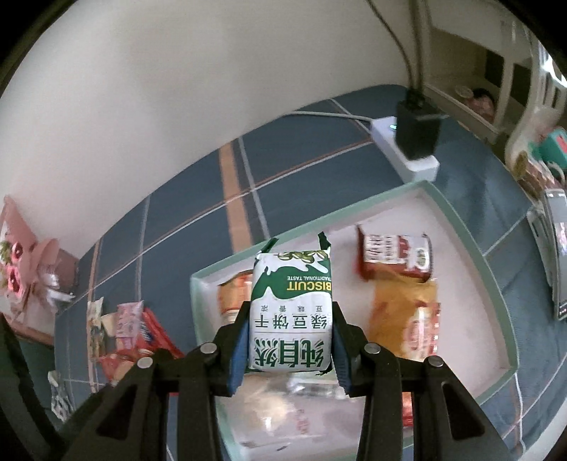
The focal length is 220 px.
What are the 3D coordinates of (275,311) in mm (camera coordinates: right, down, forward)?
(-5, 29, 100)

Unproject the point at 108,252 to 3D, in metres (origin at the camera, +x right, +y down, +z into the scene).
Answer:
(-0.420, 0.006, 0.385)

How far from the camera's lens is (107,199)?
36.8 cm

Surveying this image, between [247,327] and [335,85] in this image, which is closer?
[247,327]

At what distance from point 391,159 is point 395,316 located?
0.210 m

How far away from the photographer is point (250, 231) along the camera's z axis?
27.4cm

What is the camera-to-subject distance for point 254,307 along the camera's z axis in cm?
10.2

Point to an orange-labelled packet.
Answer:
[234,294]

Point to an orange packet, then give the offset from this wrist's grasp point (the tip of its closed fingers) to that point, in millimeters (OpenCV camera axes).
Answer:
(408, 316), offset (83, 10, 1)

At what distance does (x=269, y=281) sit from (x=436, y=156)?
29.6 centimetres

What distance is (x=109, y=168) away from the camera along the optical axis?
0.318 m

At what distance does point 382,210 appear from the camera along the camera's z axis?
0.224 meters

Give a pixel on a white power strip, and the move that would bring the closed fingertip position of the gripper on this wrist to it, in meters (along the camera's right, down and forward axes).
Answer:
[420,170], offset (0.156, -0.129, 0.079)

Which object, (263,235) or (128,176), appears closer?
(263,235)

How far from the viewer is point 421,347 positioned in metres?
0.120

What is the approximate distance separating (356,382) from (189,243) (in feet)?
0.967

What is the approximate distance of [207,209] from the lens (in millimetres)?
318

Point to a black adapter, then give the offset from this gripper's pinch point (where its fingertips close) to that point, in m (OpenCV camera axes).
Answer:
[418, 131], offset (0.136, -0.159, 0.043)

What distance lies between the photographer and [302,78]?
0.315 m

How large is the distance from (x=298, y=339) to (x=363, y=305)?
4.78 inches

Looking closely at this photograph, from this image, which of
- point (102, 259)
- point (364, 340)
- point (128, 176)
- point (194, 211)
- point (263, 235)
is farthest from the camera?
point (102, 259)
